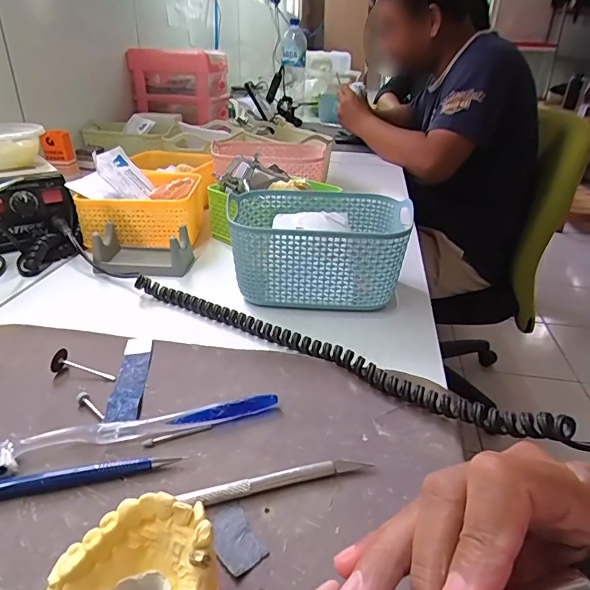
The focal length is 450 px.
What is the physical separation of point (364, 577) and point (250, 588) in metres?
0.080

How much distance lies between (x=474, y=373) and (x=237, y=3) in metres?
1.603

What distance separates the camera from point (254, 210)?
47.5cm

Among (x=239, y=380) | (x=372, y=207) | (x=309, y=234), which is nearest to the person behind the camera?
(x=239, y=380)

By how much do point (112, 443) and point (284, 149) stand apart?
0.573 m

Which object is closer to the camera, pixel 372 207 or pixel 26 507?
pixel 26 507

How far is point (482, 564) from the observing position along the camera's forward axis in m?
0.130

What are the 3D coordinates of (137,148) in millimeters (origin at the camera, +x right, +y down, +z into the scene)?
(-278, -258, 785)

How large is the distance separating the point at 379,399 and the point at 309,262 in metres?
0.136

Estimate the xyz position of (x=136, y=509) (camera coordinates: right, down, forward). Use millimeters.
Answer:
(-63, 86, 178)

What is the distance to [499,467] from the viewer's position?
14.1 centimetres

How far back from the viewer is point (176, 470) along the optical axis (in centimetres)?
25.4

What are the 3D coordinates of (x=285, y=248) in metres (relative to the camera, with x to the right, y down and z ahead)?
(-0.008, -0.040, 0.384)

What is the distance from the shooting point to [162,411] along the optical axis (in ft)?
0.972

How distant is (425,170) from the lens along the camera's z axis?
961mm

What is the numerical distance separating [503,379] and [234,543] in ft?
5.212

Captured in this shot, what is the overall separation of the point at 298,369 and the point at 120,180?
1.184 feet

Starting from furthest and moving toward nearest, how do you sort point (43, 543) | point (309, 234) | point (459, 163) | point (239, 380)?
point (459, 163) > point (309, 234) > point (239, 380) > point (43, 543)

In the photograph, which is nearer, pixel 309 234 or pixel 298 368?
pixel 298 368

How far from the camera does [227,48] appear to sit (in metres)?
1.742

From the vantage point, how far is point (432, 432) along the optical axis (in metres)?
0.287

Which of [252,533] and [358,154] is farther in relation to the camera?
[358,154]

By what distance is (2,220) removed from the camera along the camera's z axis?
496 millimetres
